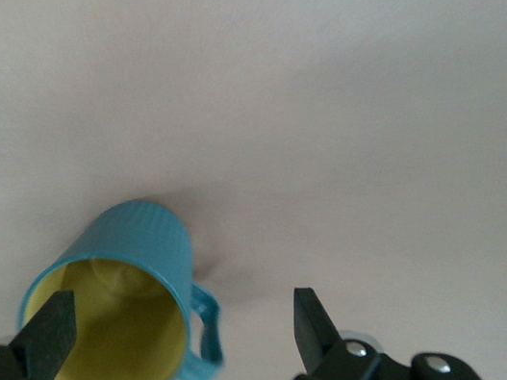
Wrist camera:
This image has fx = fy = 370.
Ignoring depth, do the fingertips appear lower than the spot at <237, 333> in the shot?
No.

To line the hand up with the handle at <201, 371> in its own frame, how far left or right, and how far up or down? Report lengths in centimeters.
Right 0.6 centimeters; down 9.3 centimeters.

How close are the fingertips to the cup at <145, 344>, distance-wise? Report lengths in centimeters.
8.8 centimeters.

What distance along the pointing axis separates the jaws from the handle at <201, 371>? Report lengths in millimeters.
75 millimeters.

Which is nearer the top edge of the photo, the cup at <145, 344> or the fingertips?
The fingertips.

